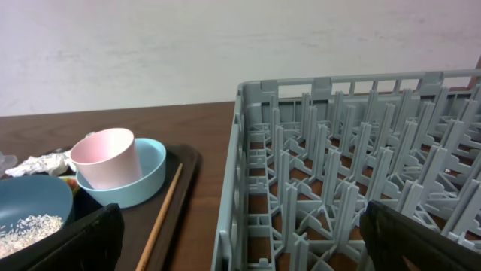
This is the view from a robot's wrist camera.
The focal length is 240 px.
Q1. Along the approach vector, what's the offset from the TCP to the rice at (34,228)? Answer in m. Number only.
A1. 0.154

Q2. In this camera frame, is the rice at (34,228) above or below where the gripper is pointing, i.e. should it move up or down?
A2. down

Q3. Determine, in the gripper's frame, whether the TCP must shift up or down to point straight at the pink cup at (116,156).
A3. down

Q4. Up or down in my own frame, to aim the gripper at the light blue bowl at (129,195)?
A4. down

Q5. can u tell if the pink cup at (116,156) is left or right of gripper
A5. left

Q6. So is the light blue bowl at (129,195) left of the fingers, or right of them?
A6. left

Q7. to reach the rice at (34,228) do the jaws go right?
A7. No.

